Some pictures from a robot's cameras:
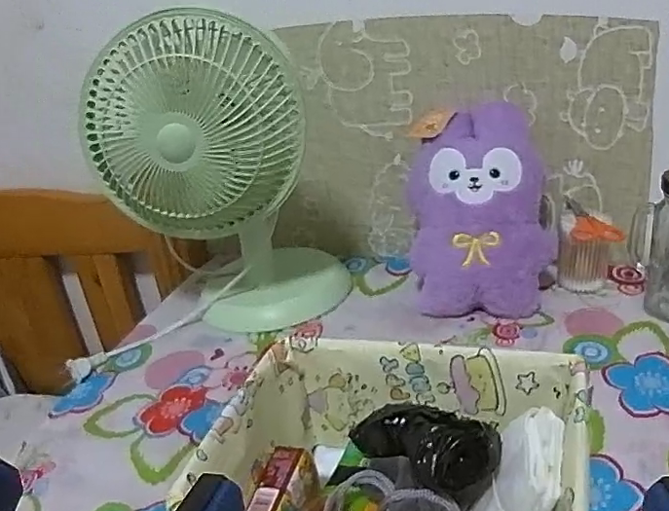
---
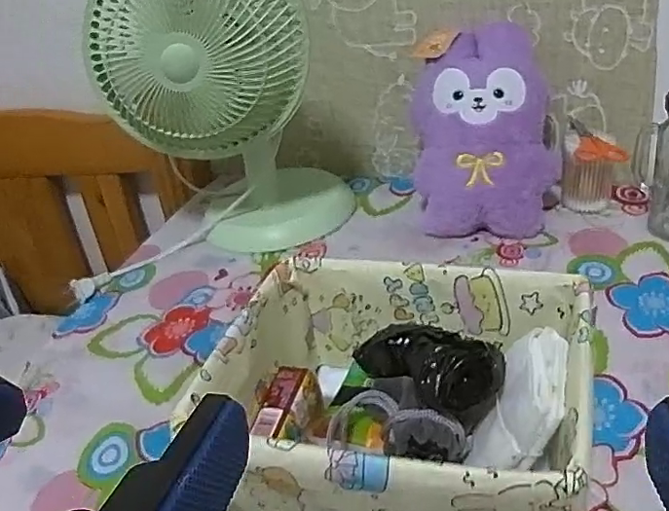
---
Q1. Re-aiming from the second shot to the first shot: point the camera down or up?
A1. up

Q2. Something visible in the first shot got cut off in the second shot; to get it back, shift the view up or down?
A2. up

